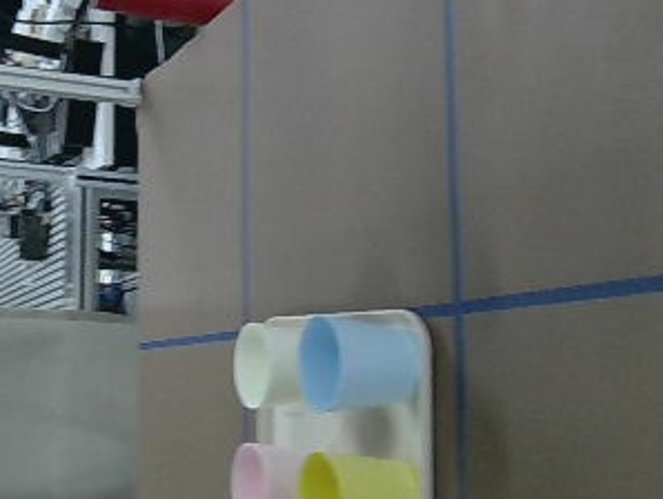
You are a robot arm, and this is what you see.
Is the width of the blue cup near <354, 361> above 3 centimeters? yes
What is the true length of the blue cup near <354, 361>, not its size in pixels? Reply in plain English. Roughly 9.8 centimeters at its longest.
